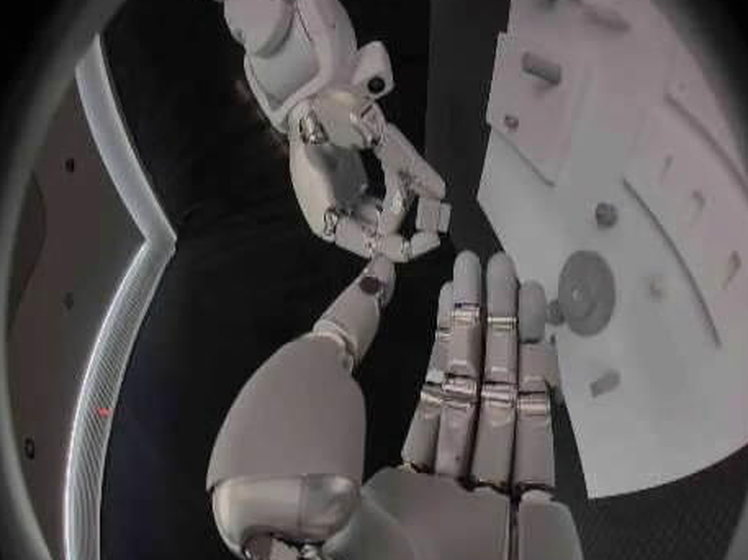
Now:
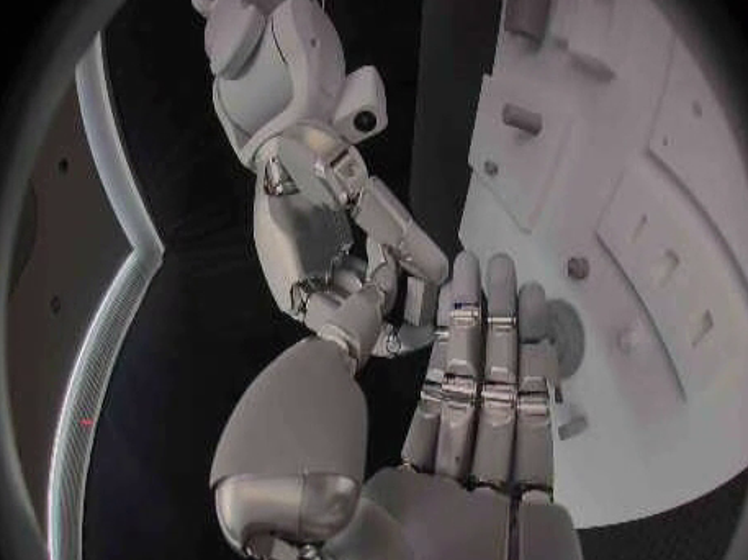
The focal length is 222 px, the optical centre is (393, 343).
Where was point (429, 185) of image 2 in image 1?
[444, 152]
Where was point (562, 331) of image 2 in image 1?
[592, 282]
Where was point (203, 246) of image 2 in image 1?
[215, 231]
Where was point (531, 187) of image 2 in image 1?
[553, 138]
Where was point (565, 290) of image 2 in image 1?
[593, 240]
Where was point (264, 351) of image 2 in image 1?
[279, 329]
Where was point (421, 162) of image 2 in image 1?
[435, 130]
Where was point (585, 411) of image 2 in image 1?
[616, 367]
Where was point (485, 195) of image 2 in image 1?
[506, 149]
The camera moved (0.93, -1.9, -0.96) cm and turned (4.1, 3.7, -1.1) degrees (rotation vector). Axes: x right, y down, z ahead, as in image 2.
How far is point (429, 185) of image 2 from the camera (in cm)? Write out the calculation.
Match in image 1: (444, 152)
Lens distortion: too large to triangulate
Depth by eye: about 46.3 cm
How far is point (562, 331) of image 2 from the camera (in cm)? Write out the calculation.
Match in image 1: (592, 282)
Lens distortion: too large to triangulate
Depth by eye: about 15.6 cm
